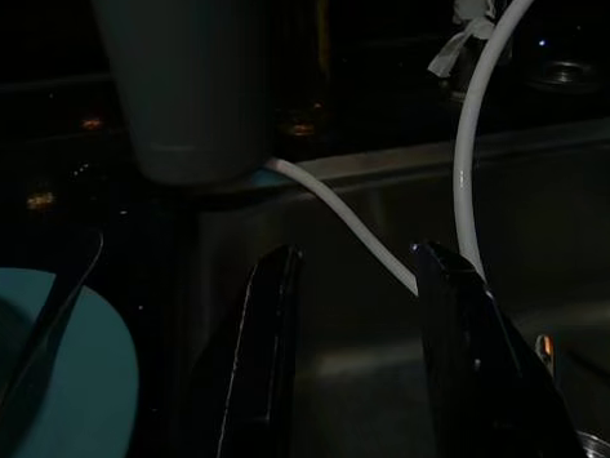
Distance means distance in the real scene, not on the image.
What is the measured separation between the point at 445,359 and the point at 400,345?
40.6cm

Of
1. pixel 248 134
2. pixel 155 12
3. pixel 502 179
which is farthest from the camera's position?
pixel 502 179

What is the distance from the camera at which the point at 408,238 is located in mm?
428

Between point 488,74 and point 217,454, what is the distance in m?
0.294

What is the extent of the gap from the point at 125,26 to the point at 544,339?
41.3 centimetres

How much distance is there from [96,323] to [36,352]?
25 mm

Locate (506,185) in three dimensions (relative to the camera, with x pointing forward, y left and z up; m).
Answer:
(0.421, -0.163, 0.036)

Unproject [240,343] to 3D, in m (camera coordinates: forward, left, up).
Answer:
(0.077, 0.009, -0.016)

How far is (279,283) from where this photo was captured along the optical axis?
0.090m

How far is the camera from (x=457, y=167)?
0.300 metres

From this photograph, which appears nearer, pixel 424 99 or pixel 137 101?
pixel 137 101

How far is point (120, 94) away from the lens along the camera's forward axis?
338 mm

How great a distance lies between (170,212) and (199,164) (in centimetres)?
3.6

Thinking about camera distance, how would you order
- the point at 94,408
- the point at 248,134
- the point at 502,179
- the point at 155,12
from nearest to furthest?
1. the point at 94,408
2. the point at 155,12
3. the point at 248,134
4. the point at 502,179

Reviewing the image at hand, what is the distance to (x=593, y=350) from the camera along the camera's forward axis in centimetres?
47.8

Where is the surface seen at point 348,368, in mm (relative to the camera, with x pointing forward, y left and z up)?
(472, -39, -122)

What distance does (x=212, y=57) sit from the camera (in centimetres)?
31.0

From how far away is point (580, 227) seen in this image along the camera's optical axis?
0.454 m

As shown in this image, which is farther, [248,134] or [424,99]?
[424,99]

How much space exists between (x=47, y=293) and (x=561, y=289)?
432mm

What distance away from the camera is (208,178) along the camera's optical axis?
354mm

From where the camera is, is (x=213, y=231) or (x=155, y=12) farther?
(x=213, y=231)

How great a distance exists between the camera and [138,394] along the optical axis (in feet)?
0.665
